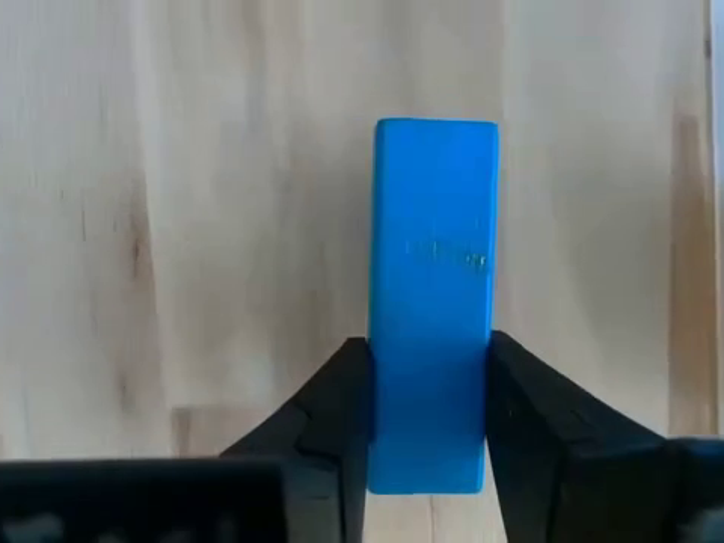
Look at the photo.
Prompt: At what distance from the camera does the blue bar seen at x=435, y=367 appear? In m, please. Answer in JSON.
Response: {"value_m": 0.092}

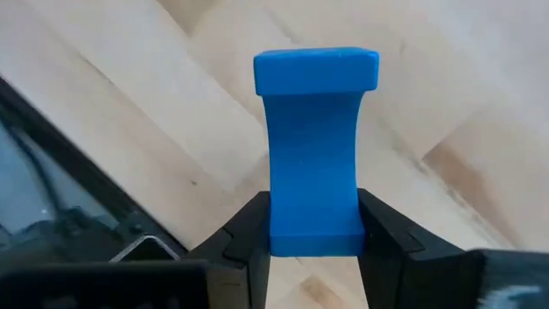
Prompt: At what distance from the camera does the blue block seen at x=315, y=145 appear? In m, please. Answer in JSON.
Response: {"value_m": 0.090}

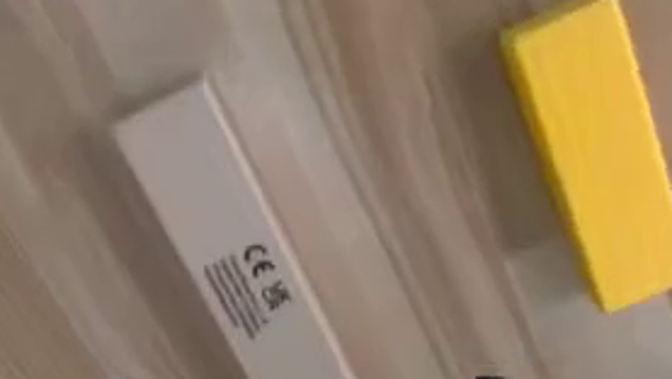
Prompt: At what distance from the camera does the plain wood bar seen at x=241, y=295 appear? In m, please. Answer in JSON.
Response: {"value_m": 0.248}

